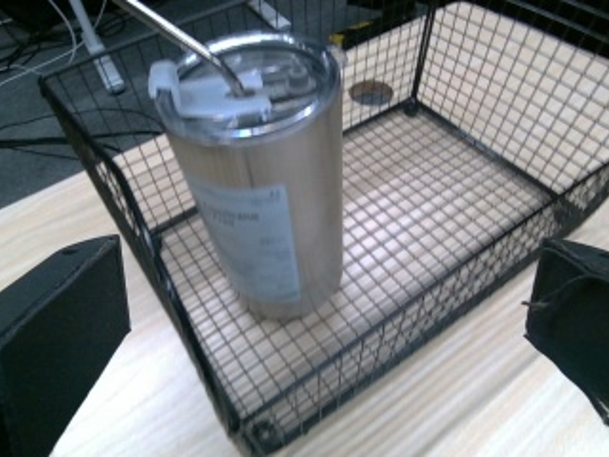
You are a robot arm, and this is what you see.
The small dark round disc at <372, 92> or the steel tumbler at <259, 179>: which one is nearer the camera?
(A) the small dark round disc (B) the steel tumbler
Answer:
(B)
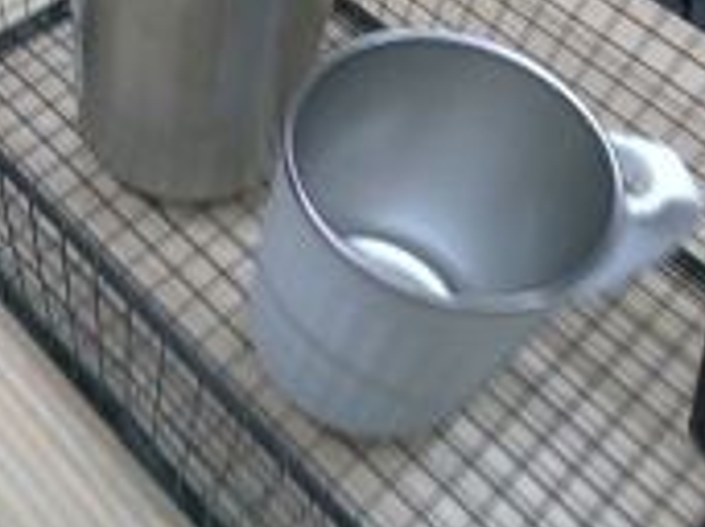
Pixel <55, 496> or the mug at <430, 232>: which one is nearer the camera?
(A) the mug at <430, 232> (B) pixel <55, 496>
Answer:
(B)
